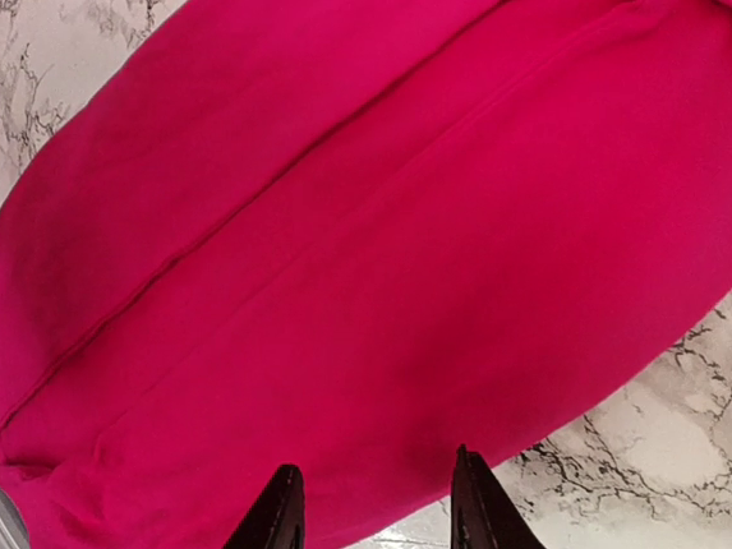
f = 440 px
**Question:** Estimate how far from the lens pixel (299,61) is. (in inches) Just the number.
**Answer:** 6.0

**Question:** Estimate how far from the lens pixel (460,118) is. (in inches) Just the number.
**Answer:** 5.2

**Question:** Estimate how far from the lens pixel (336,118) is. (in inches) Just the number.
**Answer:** 5.7

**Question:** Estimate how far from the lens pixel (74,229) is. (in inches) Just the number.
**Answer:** 7.0

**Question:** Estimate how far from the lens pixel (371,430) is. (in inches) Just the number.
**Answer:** 5.4

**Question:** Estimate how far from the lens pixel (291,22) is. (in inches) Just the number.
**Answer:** 6.1

